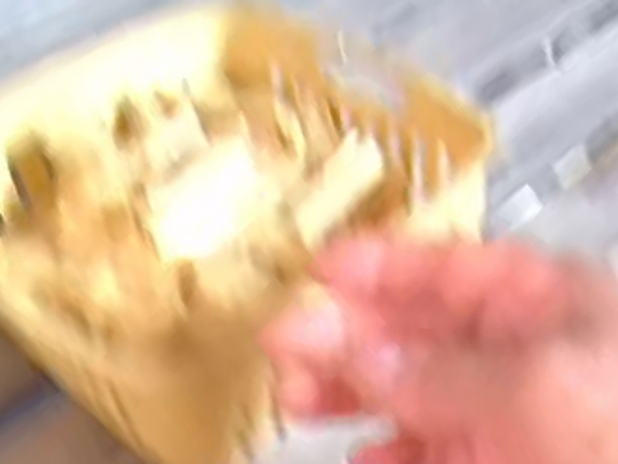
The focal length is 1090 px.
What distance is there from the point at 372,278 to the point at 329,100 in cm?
19.7

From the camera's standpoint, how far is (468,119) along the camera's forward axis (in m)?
0.428

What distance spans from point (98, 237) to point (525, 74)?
0.867ft

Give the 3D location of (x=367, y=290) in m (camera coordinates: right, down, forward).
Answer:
(0.016, 0.016, 0.306)

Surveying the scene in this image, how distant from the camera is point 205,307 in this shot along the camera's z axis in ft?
1.328

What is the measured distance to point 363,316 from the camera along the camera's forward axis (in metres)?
0.306

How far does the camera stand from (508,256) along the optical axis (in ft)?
0.923

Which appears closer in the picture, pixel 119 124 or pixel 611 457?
pixel 611 457

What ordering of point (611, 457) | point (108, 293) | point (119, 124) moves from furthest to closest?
point (119, 124)
point (108, 293)
point (611, 457)

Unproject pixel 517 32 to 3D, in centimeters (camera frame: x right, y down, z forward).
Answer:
(11.8, -11.3, 61.6)

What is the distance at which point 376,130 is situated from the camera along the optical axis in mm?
477

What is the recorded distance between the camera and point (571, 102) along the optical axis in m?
0.570

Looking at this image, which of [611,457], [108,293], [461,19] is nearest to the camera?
[611,457]

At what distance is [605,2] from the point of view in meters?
0.630

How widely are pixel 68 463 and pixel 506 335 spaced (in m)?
0.209

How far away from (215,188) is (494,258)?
187 millimetres

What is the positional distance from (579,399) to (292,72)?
29.6cm

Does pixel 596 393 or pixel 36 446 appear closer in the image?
pixel 596 393

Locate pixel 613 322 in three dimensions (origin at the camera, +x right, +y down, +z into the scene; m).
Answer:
(0.071, 0.021, 0.250)

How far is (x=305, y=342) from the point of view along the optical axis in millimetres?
310

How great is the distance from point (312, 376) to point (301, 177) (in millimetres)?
154

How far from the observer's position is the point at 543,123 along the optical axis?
55.6cm
